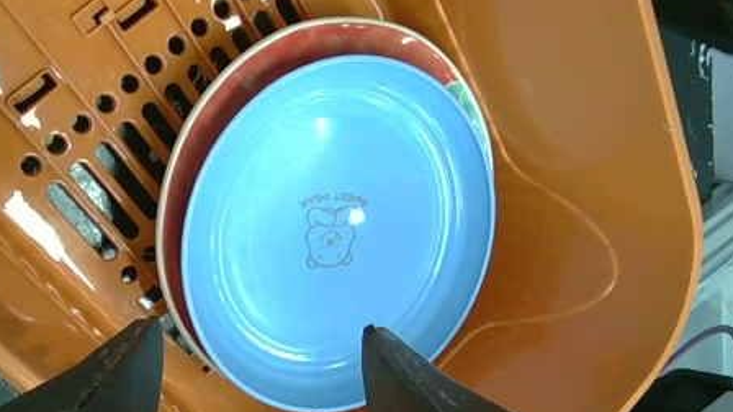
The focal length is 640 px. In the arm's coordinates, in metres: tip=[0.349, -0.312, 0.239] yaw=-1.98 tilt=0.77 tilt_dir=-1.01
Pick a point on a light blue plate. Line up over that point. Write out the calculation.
Light blue plate: pixel (329, 232)
Where the gripper would land: (74, 200)
Gap right in the picture ≈ 0.137 m
Gap up in the picture ≈ -0.024 m
Picture right, in the arm's axes = (cos(yaw), sin(yaw)) = (cos(-1.98), sin(-1.98)) = (-0.398, -0.917)
Picture up, in the arm's axes = (-sin(yaw), cos(yaw)) = (0.917, -0.398)
Move = gap right · picture right + gap up · picture up = 0.137 · (-0.398, -0.917) + (-0.024) · (0.917, -0.398) = (-0.077, -0.116) m
Target = tip + move = (0.349, -0.312) + (-0.077, -0.116) = (0.272, -0.428) m
Distance to move = √((-0.077)² + (-0.116)²) = 0.139 m
Lined up before moving (within 0.02 m)? 0.139 ≥ 0.02, so no
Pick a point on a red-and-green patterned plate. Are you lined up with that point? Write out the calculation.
Red-and-green patterned plate: pixel (239, 77)
Where the gripper would land: (74, 200)
Gap right in the picture ≈ 0.074 m
Gap up in the picture ≈ 0.061 m
Picture right, in the arm's axes = (cos(yaw), sin(yaw)) = (cos(-1.98), sin(-1.98)) = (-0.398, -0.917)
Picture up, in the arm's axes = (-sin(yaw), cos(yaw)) = (0.917, -0.398)
Move = gap right · picture right + gap up · picture up = 0.074 · (-0.398, -0.917) + 0.061 · (0.917, -0.398) = (0.026, -0.092) m
Target = tip + move = (0.349, -0.312) + (0.026, -0.092) = (0.375, -0.404) m
Distance to move = √(0.026² + (-0.092)²) = 0.096 m
Lined up (within 0.02 m)? 0.096 ≥ 0.02, so no
